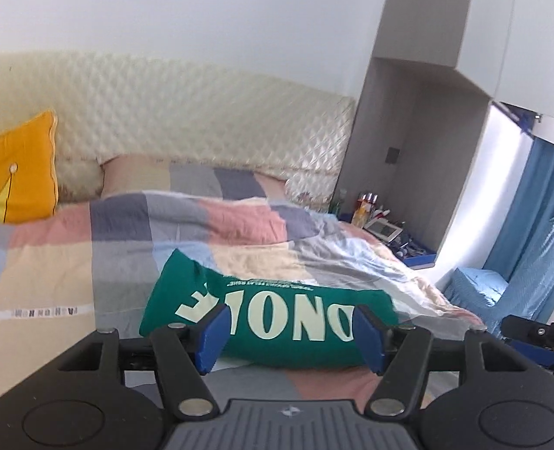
So which is further, the point at (506, 331) or the point at (400, 162)? Answer in JSON. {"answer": "point at (400, 162)"}
Taking 0.6 metres as the threshold, is the point at (313, 101) beyond it from the camera? Answer in JSON. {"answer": true}
i need the depth for the point at (411, 272)
Measure in m. No need to be exact. Answer in JSON. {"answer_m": 0.98}
Does the gap between the lens and the point at (399, 183) exceed 1 metre? Answer in JSON. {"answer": true}
i need the depth for the point at (192, 280)
Measure in m. No need to be exact. Answer in JSON. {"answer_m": 0.56}
What's the camera's distance to the point at (99, 28) (m)? No need to be exact. Answer in JSON. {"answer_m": 0.85}
